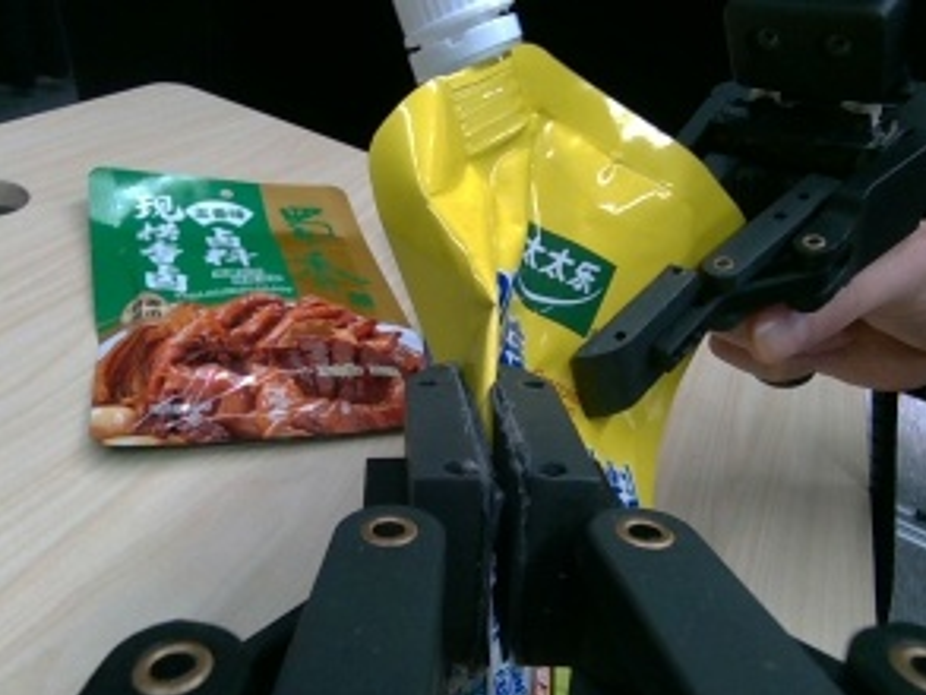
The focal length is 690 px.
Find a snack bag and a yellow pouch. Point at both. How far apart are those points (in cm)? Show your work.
Snack bag: at (263, 349), depth: about 32.7 cm
Yellow pouch: at (545, 200), depth: about 16.2 cm
Gap across the image: about 10.6 cm
Depth gap = 32.7 - 16.2 = 16.5 cm
Distance = sqrt(gap across the image^2 + depth gap^2) = sqrt(10.6^2 + 16.5^2) = 19.6 cm
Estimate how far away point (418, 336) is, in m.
0.371
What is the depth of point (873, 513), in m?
0.338
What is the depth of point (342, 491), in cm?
28.3
